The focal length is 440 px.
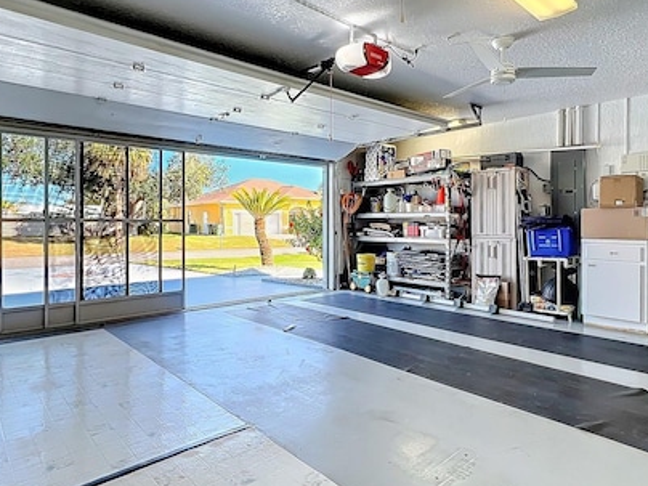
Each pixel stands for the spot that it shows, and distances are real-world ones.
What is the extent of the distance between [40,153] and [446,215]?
18.5ft

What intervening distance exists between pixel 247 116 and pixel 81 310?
130 inches

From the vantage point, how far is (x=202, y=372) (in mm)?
3976

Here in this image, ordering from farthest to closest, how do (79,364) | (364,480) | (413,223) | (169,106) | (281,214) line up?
(281,214) > (413,223) > (169,106) > (79,364) > (364,480)

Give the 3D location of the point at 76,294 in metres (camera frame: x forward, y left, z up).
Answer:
(5.80, 3.18, -0.65)

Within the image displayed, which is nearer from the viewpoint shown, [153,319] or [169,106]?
[169,106]

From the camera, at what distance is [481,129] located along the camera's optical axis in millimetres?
7161

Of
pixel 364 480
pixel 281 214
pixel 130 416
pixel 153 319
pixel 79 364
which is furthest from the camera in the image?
pixel 281 214

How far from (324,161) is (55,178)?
4.39 metres

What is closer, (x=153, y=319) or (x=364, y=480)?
(x=364, y=480)

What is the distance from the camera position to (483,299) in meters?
6.62

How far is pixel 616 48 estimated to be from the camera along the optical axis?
3.92 m

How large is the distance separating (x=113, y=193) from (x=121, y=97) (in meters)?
1.79

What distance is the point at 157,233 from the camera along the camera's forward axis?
6.51 meters

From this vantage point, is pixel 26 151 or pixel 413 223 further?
pixel 413 223

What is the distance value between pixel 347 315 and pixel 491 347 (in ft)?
7.23

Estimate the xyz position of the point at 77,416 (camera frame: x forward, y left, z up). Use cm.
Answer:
(309, 166, -116)

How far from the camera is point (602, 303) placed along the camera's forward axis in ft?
17.7

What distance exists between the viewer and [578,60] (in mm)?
4196

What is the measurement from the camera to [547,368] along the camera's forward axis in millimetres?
3969

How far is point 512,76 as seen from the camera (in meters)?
3.52

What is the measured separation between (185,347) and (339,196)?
455 centimetres

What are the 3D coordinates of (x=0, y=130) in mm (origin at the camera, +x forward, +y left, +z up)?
(5185, 3741, 1312)
